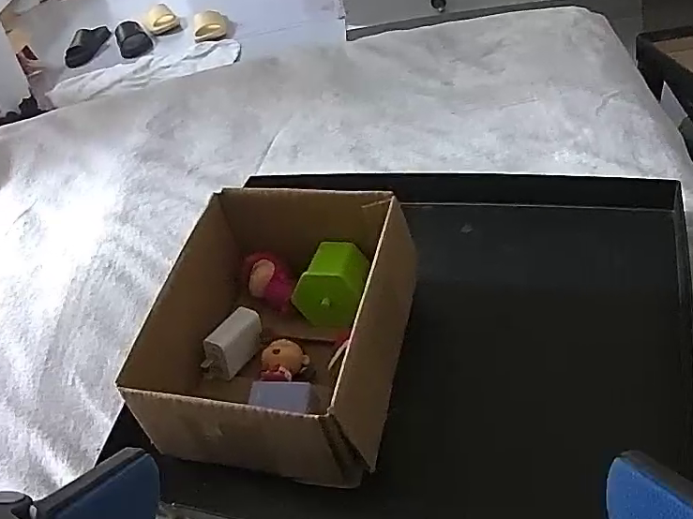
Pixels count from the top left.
Should a centred tool travel towards or away from the right side of the frame to grab the black tray @ (535, 272)?
A. towards
B. away from
-> A. towards
Looking at this photo's reflection in a mirror, which side of the picture is the black tray @ (535, 272) on, right or left?
A. right
B. left
-> B. left
